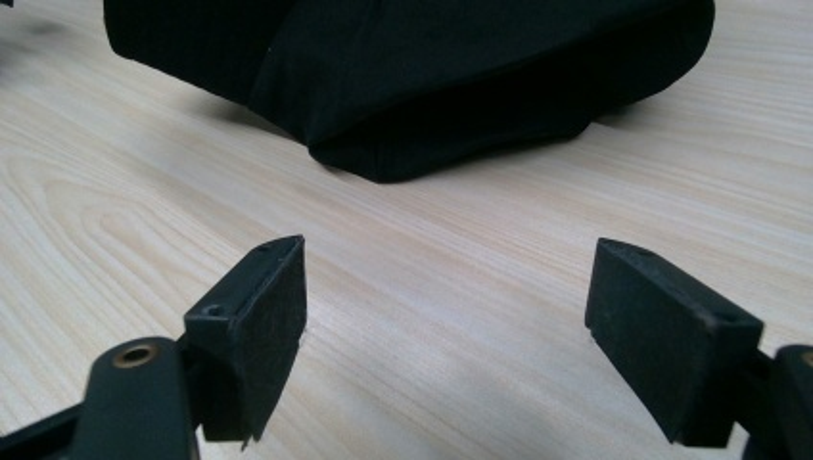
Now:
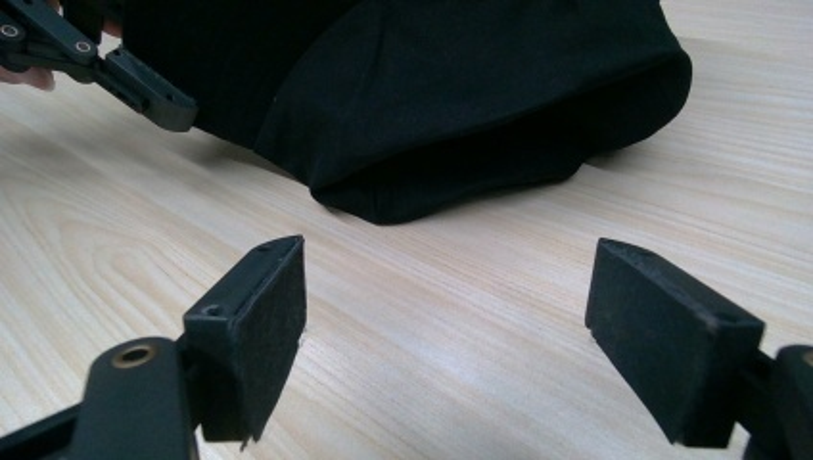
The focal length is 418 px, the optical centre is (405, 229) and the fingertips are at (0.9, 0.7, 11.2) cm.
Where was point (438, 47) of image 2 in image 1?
out of view
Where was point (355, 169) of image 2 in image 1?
[355, 122]
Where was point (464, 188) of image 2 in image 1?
[469, 145]
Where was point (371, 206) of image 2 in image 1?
[371, 163]
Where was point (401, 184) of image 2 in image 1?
[403, 141]
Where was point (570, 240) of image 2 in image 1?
[579, 198]
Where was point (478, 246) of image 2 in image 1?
[483, 204]
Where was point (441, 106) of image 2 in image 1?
[447, 52]
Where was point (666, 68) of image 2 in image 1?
[688, 6]
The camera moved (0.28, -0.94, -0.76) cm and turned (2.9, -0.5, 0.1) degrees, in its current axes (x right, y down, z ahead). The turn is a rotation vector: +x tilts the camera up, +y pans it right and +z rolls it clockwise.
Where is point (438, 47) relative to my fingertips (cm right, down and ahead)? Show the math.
Same point in image 1: out of view, so can't triangulate
Depth by eye ≈ 18.1 cm
Right of the camera = (x - centre x) * depth / focal length = (438 - 405) * 18.1 / 418 = 1.4 cm
Down from the camera = (y - centre y) * depth / focal length = (47 - 229) * 18.1 / 418 = -7.9 cm
From the fingertips = (right, down, depth) - fingertips = (1.4, -7.9, 18.1) - (0.9, 0.7, 11.2) = (0.5, -8.6, 6.9) cm
Between the fingers? no
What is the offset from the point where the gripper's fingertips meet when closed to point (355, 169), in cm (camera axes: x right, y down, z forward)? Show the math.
Same point in image 1: (355, 122)
Lens distortion: small
With the camera's turn undone = (355, 122) rotated by (-2.9, 0.5, -0.1) degrees = (359, 144)
Shift in y = 144 - 169 = -25 px
Pixels from centre = 144 - 229 = -85 px
Depth = (focal length * move down - pixels from centre * move ahead) / shift = (418 * (-0.94) - (-85) * (-0.76)) / (-25) = (-392.92 - 64.6) / (-25) = -457.52 / (-25) = 18.3 cm
Right of the camera = (x - centre x) * depth / focal length = (355 - 405) * 18.3 / 418 = -2.2 cm
Down from the camera = (y - centre y) * depth / focal length = (169 - 229) * 18.3 / 418 = -2.6 cm
From the fingertips = (right, down, depth) - fingertips = (-2.2, -2.6, 18.3) - (0.9, 0.7, 11.2) = (-3.1, -3.3, 7.1) cm
Between the fingers? no
